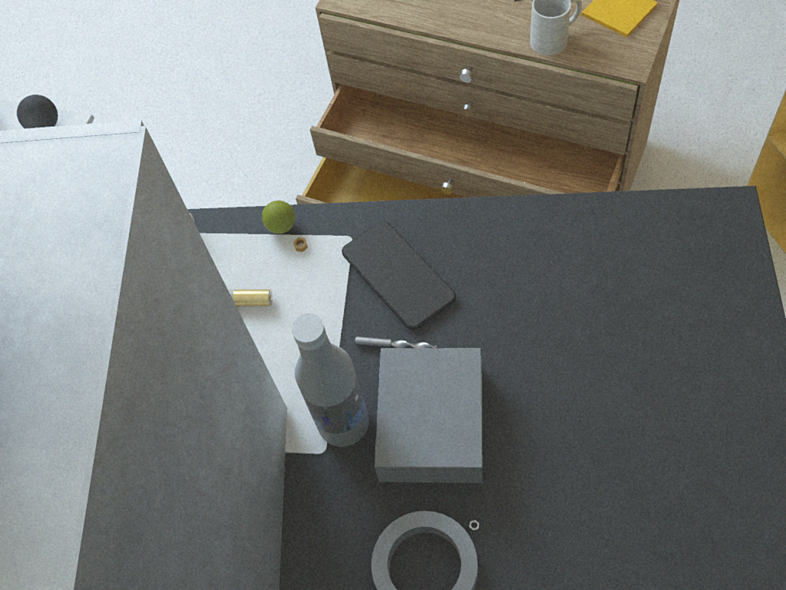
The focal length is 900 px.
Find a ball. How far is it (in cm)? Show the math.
Position in the image: (279, 217)
Endpoints: (262, 217), (295, 217)
Apparent size = 295 − 262 = 33 px
Real size ≈ 4.2 cm
Depth = focal length × real size ÷ apparent size = 900 × 4.2 ÷ 33 = 114.5 cm
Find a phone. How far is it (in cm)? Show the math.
Position in the image: (398, 275)
Endpoints: (376, 294), (419, 255)
Apparent size = √((419 − 376)² + (294 − 255)²) = 58 px
Real size ≈ 7.4 cm
Depth = focal length × real size ÷ apparent size = 900 × 7.4 ÷ 58 = 114.8 cm
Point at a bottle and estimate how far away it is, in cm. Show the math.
Position in the image: (328, 384)
Endpoints: (299, 388), (354, 370)
Apparent size = √((354 − 299)² + (388 − 370)²) = 58 px
Real size ≈ 5.7 cm
Depth = focal length × real size ÷ apparent size = 900 × 5.7 ÷ 58 = 88.4 cm
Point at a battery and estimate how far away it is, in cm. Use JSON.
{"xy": [252, 297], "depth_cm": 110.4}
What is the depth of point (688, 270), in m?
1.091
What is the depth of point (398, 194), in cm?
206.8
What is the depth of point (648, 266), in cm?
109.8
